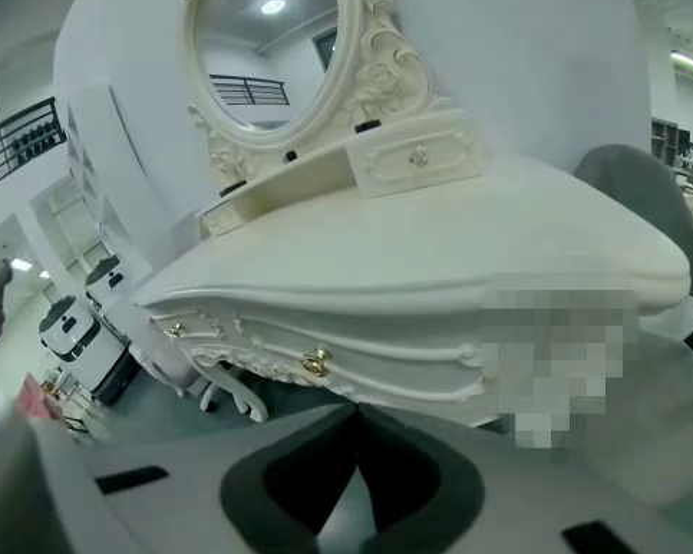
the depth at the small drawer at (x=415, y=154)?
9.4in
Is it the case that point (x=266, y=127) lies farther from the camera than point (x=360, y=303)? Answer yes or no.
yes
How far apart, point to point, are the small drawer at (x=415, y=154) and point (x=177, y=211)?
46.8in
Tell me how far into the scene point (x=289, y=167) sits, measured from the camera.
16.9in
What's the range from the camera to point (x=227, y=211)?
22.1in
What's the camera's distance to point (x=451, y=147)?
9.0in
Would point (x=177, y=211) be more than 20in from the camera in this shot? Answer yes or no.
yes
